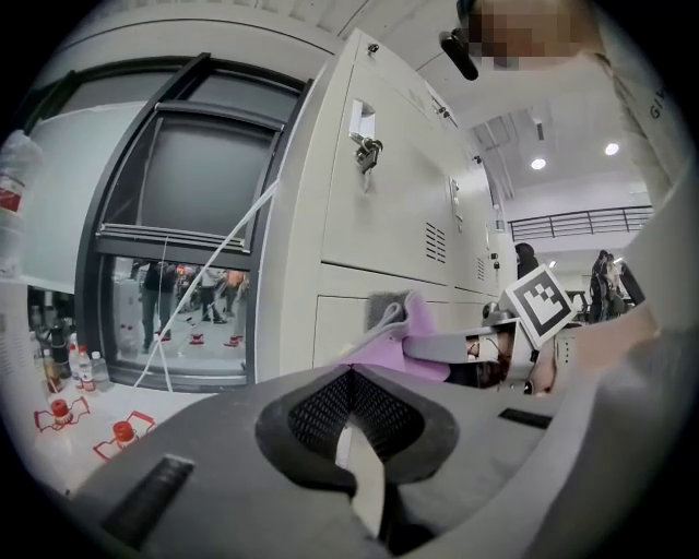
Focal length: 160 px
**Question:** Looking at this photo, what's the depth of the cloth at (410, 328)?
**Answer:** 20.1 cm.

**Question:** I want to know how far the spot at pixel (243, 282) is from the camera.
**Answer:** 77.5 cm.

**Question:** From where this photo was taken, how far away is the spot at pixel (443, 388)?
**Answer:** 6.4 cm.

